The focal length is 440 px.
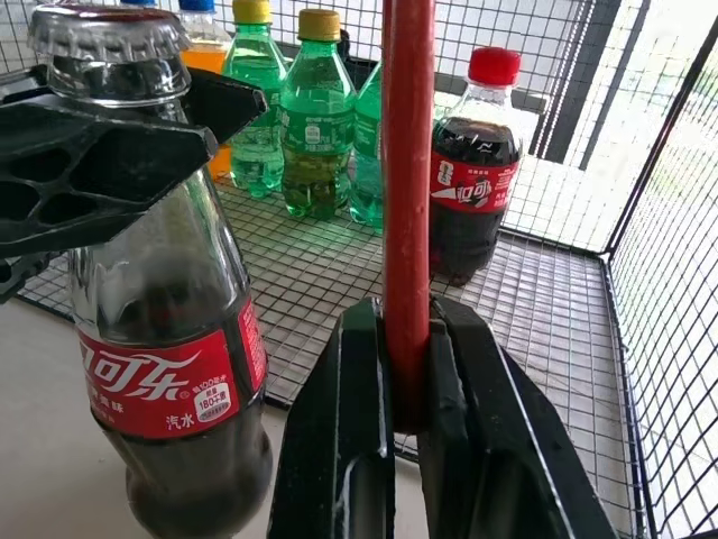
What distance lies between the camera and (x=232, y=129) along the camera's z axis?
0.151 meters

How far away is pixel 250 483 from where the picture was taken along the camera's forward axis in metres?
0.173

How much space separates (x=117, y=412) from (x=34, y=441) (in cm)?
10.9

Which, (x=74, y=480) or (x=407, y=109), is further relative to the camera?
(x=74, y=480)

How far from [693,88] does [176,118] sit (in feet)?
1.062

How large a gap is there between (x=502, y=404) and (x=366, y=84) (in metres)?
0.307

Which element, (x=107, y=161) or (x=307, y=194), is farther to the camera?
(x=307, y=194)

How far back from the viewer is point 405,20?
0.205 ft

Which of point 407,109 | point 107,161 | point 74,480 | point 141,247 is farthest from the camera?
point 74,480

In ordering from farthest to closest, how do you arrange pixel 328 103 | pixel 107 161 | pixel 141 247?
pixel 328 103, pixel 141 247, pixel 107 161

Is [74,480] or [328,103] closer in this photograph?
[74,480]

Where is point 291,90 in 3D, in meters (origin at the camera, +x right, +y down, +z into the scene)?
(-0.048, -0.132, 0.328)

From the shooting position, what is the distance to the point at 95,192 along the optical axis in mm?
88

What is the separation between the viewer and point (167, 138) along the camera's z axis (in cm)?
8.7

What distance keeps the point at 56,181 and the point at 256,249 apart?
0.257 m

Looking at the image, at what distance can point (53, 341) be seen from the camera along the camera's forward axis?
0.248m

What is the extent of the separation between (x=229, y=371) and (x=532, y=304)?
24.3 centimetres

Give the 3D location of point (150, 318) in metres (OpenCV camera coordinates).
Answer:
(-0.058, 0.014, 0.124)

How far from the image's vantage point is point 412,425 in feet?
0.236

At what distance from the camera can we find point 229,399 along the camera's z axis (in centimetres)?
14.3

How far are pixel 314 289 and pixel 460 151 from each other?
0.131 m

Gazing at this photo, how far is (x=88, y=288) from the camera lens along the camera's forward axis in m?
0.124

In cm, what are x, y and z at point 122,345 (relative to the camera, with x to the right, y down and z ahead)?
(-6.7, 2.2, 12.5)
